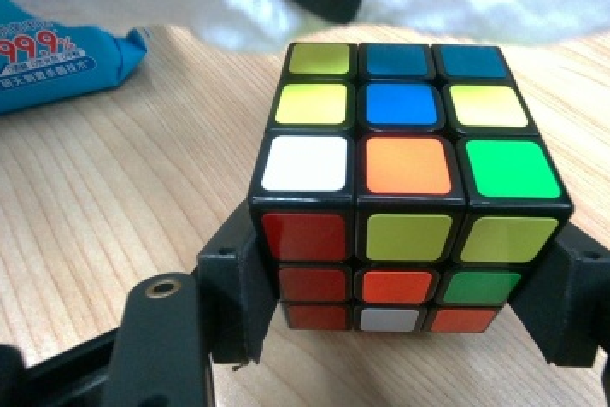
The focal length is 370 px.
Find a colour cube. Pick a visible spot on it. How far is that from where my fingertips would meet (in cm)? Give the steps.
Where the fingertips would meet: at (380, 223), depth ≈ 11.2 cm
Colour cube: at (410, 206), depth ≈ 5.6 cm
Forward = object depth - fingertip depth = 5.6 - 11.2 = -5.6 cm
Right of the fingertips ≈ 0.0 cm
Down from the fingertips ≈ -0.6 cm
Total distance = √(forward² + right² + down²) = √((-5.6)² + 0.0² + (-0.6)²) = 5.6 cm
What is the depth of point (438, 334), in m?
0.120
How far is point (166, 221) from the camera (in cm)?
13.9
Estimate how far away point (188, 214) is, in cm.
14.1
